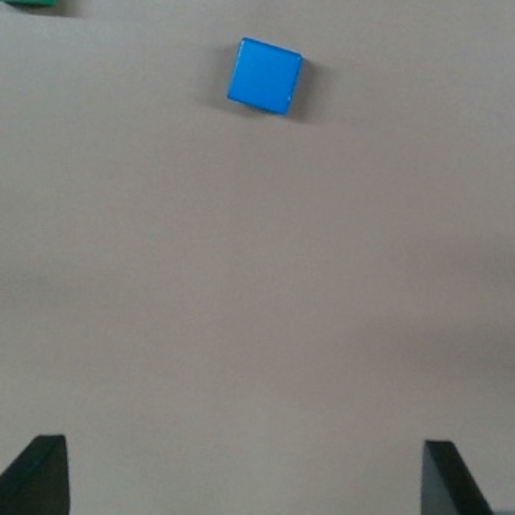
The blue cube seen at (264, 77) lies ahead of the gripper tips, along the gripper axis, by 34cm.
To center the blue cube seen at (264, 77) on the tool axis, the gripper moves 1cm left and 15cm up.
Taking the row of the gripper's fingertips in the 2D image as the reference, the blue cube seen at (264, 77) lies above it.
